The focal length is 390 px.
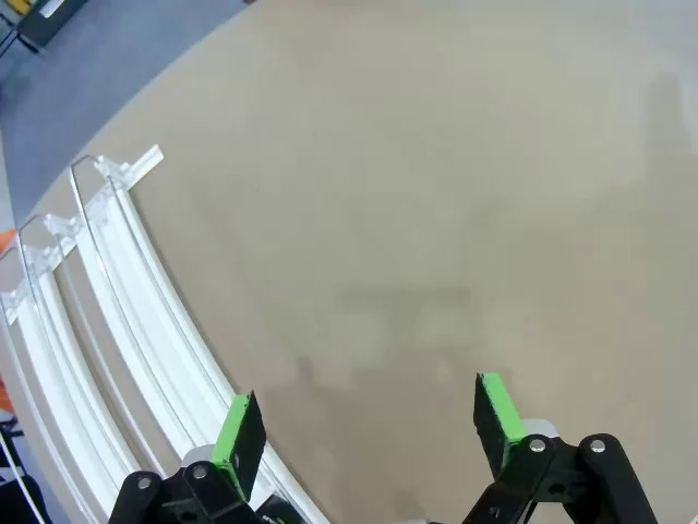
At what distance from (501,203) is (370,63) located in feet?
0.473

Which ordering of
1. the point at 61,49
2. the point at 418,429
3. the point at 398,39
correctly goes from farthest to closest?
1. the point at 61,49
2. the point at 398,39
3. the point at 418,429

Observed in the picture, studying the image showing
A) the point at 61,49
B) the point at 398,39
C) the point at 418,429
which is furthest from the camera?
the point at 61,49

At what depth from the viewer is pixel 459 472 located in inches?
8.95

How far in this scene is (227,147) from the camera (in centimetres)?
27.5

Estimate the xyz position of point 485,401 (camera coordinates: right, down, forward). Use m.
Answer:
(0.042, 0.039, 0.121)

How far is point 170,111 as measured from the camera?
28.8cm

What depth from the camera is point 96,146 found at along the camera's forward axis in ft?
0.973

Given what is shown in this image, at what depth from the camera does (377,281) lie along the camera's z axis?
9.79 inches

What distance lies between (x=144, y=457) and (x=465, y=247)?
0.281 meters

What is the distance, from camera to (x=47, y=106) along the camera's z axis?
3.808 feet

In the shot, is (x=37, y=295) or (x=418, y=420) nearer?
(x=418, y=420)

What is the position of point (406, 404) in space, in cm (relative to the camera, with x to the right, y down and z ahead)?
(3.1, 7.6, 23.7)

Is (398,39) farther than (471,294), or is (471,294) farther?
(398,39)

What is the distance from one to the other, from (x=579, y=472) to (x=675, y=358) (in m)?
0.214

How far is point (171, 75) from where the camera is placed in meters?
0.294

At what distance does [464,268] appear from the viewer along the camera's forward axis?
243 mm

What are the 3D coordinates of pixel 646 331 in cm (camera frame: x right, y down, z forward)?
(20.0, 3.4, 22.0)

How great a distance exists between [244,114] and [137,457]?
28.0 centimetres

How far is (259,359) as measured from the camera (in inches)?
9.95

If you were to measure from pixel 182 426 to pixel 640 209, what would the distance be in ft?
1.193

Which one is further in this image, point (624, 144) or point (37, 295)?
point (37, 295)

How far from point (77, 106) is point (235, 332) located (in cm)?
148.9
